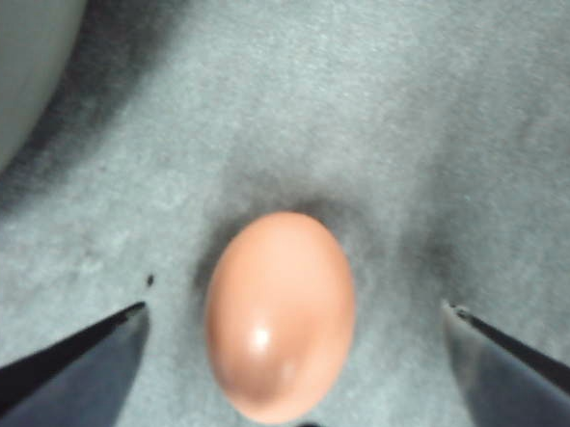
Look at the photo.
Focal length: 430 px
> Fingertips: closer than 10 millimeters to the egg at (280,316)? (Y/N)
N.
